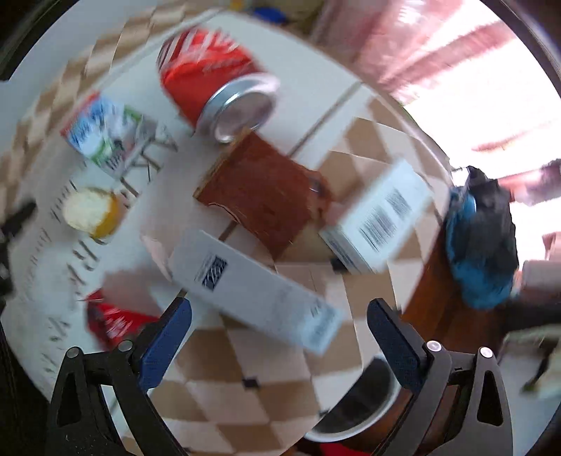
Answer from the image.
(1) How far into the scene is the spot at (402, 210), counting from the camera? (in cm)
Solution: about 12.5 cm
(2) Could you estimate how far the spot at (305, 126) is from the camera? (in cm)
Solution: about 15.1 cm
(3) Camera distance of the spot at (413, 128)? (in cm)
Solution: about 18.2 cm
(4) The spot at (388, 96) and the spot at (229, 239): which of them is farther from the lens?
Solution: the spot at (388, 96)
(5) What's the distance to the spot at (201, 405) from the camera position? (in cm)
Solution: about 12.0 cm
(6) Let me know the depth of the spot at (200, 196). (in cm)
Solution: about 13.0 cm
